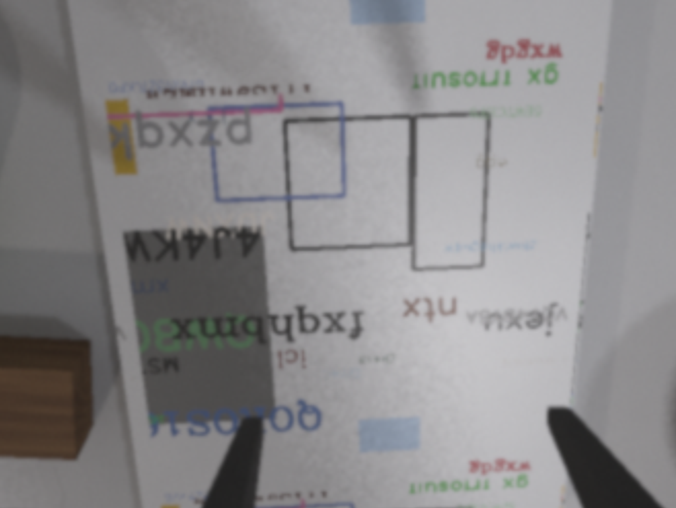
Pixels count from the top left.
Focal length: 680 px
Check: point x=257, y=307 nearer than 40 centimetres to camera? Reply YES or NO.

YES.

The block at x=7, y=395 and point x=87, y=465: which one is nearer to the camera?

The block at x=7, y=395.

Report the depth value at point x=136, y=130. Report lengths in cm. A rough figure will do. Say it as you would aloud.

Sixteen centimetres.

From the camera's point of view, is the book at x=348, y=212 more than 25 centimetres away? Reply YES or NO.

NO.

